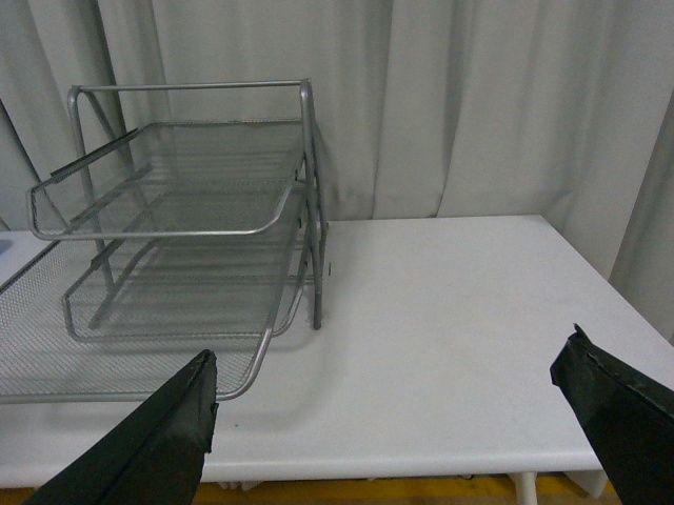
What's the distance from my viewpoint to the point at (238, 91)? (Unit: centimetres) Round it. around 62 cm
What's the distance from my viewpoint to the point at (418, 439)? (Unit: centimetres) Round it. around 37 cm
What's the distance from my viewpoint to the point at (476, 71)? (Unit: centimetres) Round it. around 60 cm
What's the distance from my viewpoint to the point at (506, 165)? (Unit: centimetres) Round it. around 69 cm
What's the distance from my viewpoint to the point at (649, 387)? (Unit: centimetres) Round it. around 8 cm
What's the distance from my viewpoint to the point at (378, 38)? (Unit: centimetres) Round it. around 58 cm
